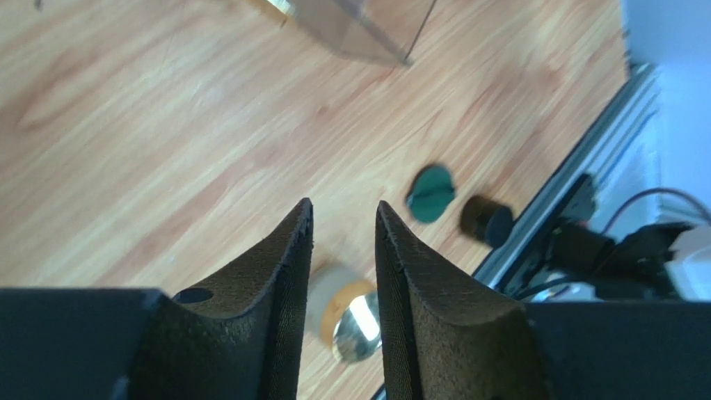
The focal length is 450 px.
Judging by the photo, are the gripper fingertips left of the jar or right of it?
left

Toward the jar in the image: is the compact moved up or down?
up

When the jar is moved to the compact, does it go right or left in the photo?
left

